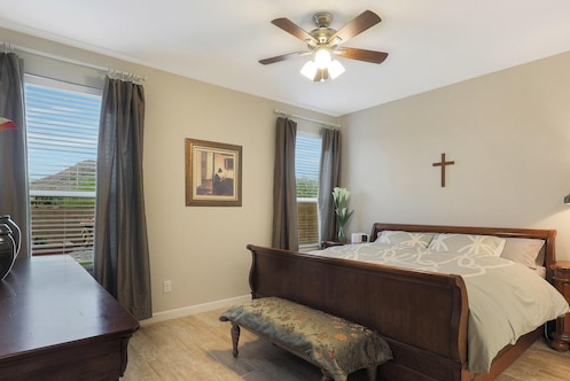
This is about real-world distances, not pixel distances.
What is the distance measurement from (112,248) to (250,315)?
1.51 m

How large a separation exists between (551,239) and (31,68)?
493 centimetres

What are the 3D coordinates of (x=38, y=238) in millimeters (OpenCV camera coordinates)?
(-2149, 421, 2774)

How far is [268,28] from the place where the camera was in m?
2.72

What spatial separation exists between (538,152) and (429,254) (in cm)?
151

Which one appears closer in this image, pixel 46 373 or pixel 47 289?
pixel 46 373

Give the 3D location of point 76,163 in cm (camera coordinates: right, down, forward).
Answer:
(-193, -24, 299)

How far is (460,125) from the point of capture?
12.7 ft

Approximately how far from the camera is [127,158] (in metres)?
3.11

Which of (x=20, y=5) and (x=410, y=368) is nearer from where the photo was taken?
(x=410, y=368)

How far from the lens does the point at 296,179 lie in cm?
471

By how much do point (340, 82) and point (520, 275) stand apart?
2.66 metres

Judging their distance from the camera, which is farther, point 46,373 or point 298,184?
point 298,184

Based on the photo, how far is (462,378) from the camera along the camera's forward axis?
171 centimetres

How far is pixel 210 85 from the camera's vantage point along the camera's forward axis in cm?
385

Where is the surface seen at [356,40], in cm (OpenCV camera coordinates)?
(62, -130, 293)

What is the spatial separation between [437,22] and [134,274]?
135 inches

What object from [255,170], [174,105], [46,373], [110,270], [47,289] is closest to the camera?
[46,373]

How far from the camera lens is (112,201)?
3001 mm

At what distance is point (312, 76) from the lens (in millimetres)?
2744

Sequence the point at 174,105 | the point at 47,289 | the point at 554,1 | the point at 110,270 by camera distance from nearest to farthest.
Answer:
1. the point at 47,289
2. the point at 554,1
3. the point at 110,270
4. the point at 174,105

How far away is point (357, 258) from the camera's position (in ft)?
9.68

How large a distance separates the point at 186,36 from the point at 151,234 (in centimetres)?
192
